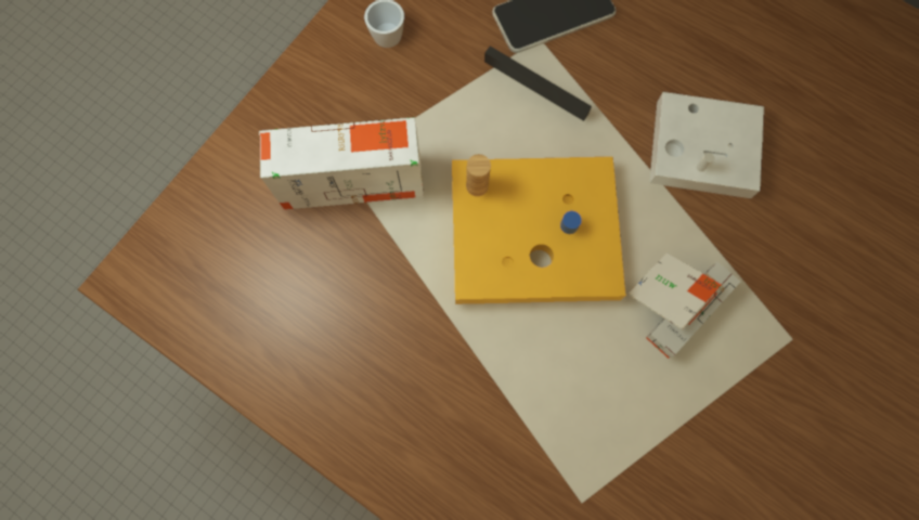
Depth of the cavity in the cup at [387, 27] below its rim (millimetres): 38
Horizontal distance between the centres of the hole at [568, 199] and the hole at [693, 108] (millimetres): 203
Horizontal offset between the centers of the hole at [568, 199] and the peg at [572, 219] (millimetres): 34
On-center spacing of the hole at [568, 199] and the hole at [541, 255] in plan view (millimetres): 79
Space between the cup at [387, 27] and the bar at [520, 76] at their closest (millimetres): 112
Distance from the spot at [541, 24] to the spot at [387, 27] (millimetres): 206
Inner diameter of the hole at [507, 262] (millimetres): 14
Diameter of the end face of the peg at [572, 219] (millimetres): 22
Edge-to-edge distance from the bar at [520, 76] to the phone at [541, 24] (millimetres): 21
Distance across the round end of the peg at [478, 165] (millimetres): 27
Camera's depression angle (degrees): 75
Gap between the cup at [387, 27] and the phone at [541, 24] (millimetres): 123
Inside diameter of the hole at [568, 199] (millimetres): 14
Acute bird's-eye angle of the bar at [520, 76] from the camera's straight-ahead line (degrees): 56
